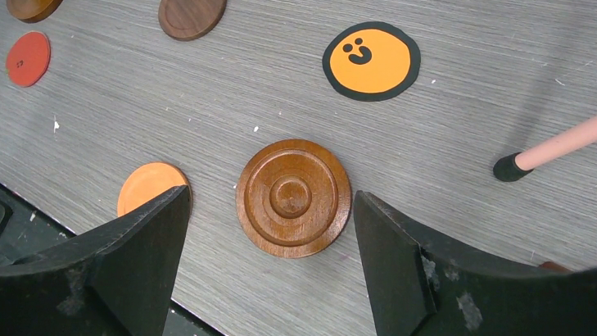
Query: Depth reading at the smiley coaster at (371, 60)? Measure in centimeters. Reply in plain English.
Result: Maybe 34 centimetres.
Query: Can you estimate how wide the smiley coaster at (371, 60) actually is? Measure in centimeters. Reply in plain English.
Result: I'd put it at 9 centimetres.
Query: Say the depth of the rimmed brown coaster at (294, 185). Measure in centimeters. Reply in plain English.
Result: Maybe 33 centimetres.
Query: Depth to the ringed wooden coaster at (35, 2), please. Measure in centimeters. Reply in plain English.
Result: 51 centimetres.
